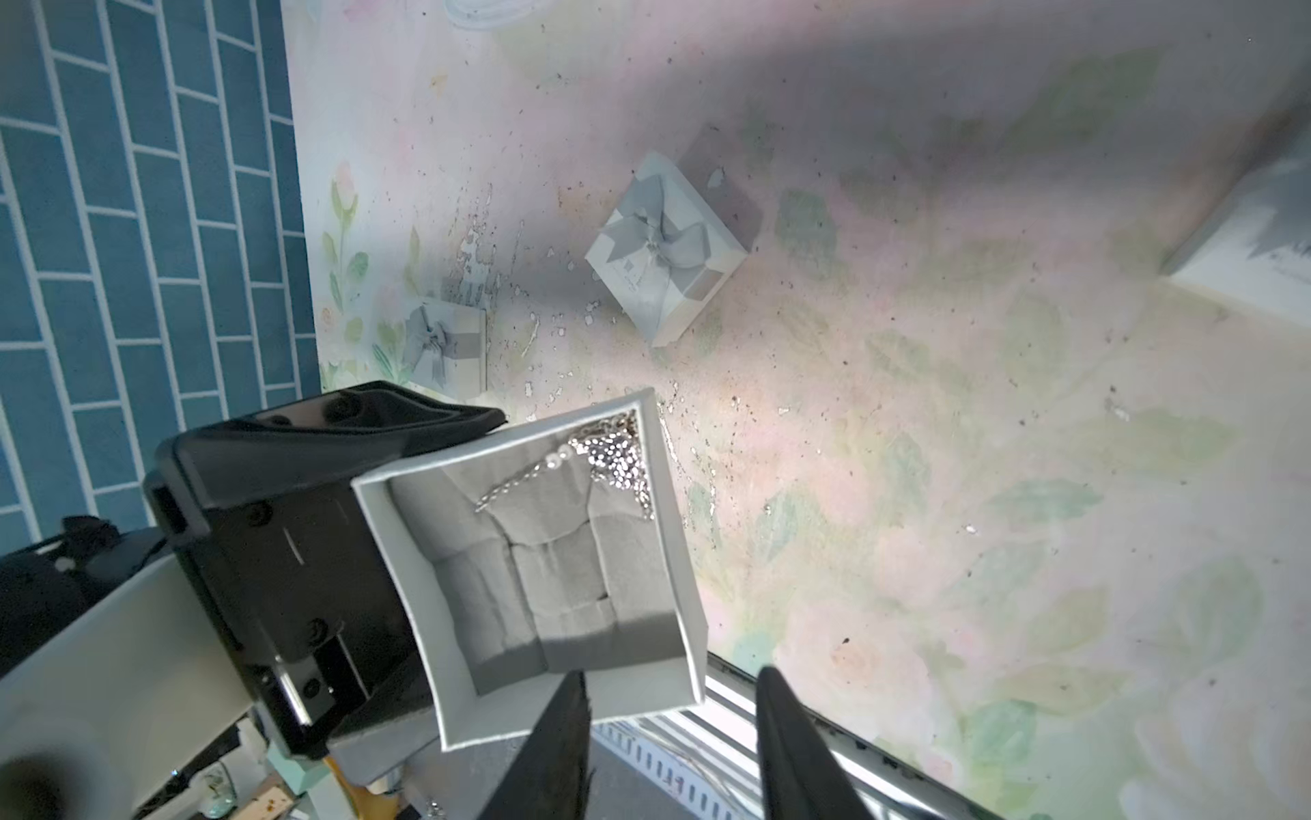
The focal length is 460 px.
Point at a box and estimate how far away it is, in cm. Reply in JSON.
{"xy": [666, 251], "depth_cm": 26.2}
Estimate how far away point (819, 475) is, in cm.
27.9
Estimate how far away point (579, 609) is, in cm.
14.3
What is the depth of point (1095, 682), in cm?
22.4
